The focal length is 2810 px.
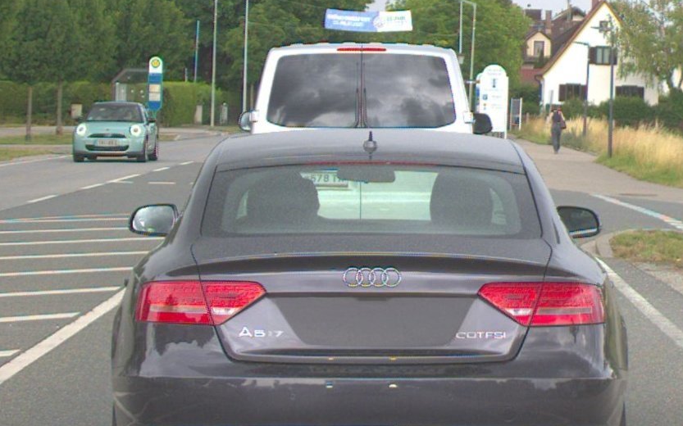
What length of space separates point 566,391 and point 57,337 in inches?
360

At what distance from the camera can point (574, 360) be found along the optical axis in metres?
9.05

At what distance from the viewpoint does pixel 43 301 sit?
20.9 metres

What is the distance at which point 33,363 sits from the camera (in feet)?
52.6

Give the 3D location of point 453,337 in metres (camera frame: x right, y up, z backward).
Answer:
(0.36, -0.40, -9.07)

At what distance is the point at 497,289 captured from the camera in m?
9.09

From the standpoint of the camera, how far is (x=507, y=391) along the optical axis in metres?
8.91

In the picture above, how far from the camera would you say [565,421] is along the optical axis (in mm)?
8941

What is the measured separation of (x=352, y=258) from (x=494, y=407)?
653 mm

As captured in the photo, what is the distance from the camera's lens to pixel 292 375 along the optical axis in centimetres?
896

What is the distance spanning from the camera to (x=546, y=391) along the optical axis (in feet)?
29.4

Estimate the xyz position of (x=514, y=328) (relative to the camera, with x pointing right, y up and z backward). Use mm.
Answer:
(554, -369, -8983)

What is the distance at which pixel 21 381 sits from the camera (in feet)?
49.3

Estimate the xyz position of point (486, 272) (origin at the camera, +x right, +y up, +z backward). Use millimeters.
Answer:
(462, -190, -8974)
